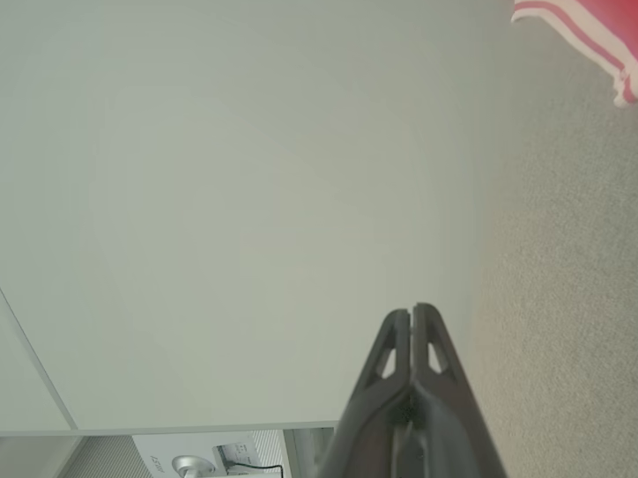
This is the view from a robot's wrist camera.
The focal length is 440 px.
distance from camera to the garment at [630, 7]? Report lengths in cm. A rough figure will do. 13 cm.
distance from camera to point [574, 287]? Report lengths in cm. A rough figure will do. 23 cm.
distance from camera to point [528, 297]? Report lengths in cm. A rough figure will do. 31 cm.
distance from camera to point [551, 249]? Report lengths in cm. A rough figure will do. 26 cm.
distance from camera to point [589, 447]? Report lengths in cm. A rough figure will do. 22 cm.
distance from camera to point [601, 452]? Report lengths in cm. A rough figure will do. 20 cm.
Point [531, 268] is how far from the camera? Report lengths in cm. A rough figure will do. 30 cm.
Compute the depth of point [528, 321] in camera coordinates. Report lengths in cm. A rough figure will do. 31 cm.
